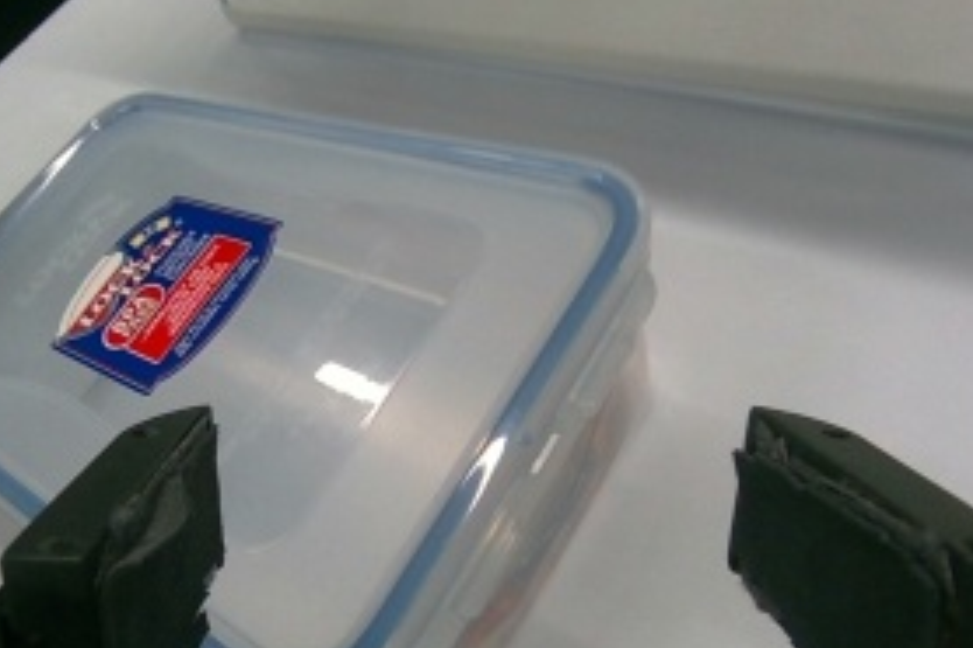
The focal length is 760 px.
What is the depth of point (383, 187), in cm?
17.1
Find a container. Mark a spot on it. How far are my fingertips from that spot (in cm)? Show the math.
Where the fingertips would meet: pixel (471, 457), depth ≈ 11.2 cm
Container: pixel (369, 285), depth ≈ 15.8 cm
Ahead = object depth − fingertip depth = 15.8 − 11.2 = 4.6 cm
Right of the fingertips ≈ -1.8 cm
Down from the fingertips ≈ -3.3 cm
Straight-line distance = √(ahead² + right² + down²) = √(4.6² + (-1.8)² + (-3.3)²) = 5.9 cm
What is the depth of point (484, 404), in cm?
13.6
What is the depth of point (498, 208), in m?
0.157
